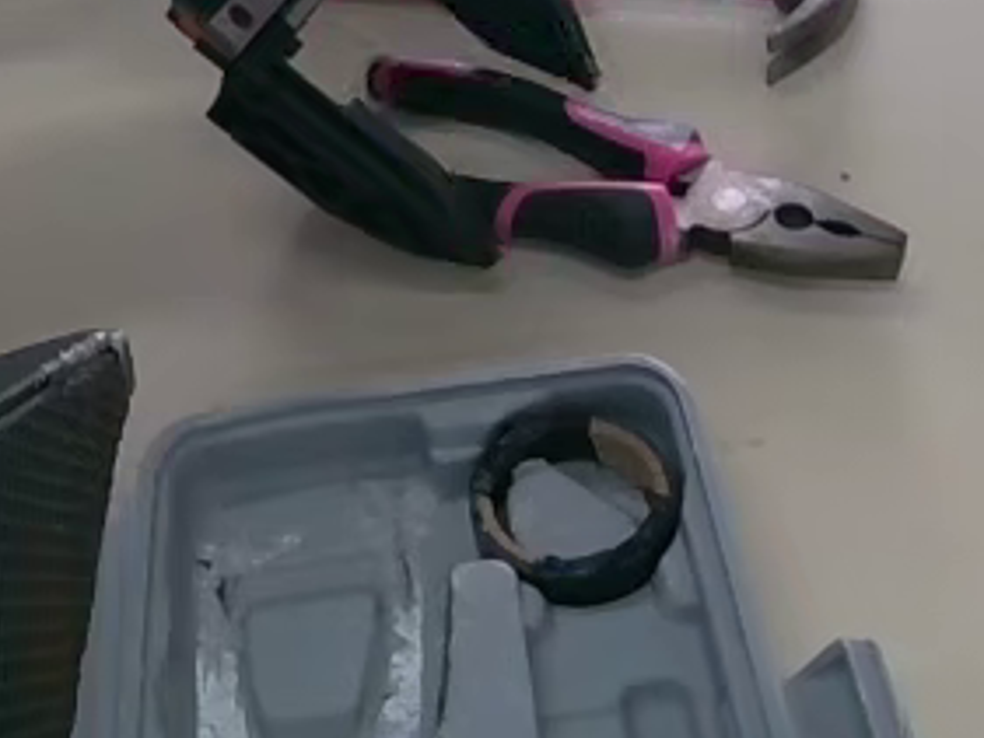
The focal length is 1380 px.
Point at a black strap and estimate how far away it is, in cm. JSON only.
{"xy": [562, 428], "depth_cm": 30.2}
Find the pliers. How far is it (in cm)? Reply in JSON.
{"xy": [670, 201], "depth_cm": 34.6}
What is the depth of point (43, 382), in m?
0.085
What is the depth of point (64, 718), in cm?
8.8
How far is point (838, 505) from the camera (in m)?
0.301
